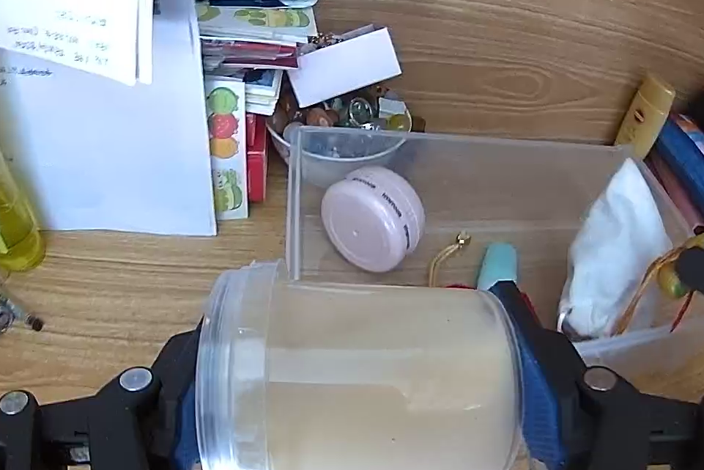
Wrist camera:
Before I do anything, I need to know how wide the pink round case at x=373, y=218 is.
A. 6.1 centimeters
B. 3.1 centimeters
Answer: A.
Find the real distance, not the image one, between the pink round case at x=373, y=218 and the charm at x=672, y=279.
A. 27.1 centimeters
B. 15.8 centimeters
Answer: B.
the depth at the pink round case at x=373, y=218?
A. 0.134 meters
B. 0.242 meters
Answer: B.
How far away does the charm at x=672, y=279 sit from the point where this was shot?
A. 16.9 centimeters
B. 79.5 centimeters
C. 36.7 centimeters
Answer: A.
